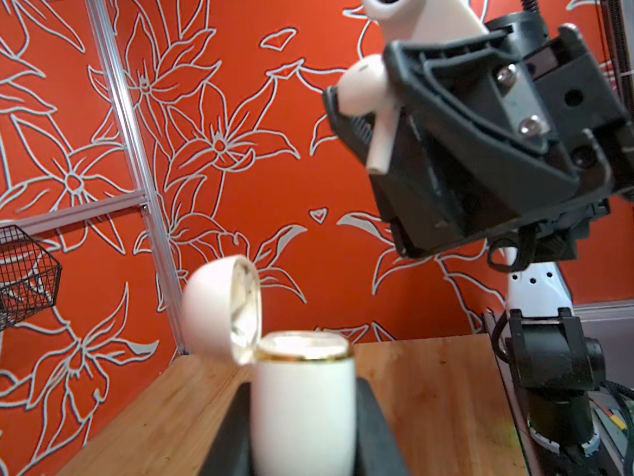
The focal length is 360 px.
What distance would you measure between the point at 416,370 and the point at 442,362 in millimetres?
47

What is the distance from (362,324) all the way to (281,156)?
0.403 m

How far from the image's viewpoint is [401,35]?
17.9cm

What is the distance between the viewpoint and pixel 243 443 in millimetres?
77

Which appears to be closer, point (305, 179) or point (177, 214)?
point (305, 179)

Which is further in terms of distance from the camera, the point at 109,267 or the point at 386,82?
the point at 109,267

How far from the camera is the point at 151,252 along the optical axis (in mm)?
933

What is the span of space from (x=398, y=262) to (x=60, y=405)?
70.1 centimetres

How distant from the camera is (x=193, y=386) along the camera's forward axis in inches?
31.28

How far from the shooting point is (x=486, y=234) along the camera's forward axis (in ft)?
0.496

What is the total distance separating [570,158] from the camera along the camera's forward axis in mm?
131

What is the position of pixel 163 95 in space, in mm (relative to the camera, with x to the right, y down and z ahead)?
(-379, -330, 848)

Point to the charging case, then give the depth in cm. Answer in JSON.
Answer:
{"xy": [302, 419], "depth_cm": 7.3}

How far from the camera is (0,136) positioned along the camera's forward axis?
609mm

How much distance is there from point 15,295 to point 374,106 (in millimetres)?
718

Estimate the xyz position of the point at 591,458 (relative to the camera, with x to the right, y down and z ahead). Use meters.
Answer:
(0.293, 0.217, 0.438)

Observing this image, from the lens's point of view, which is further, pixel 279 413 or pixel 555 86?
pixel 555 86

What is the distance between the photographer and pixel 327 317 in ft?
2.910
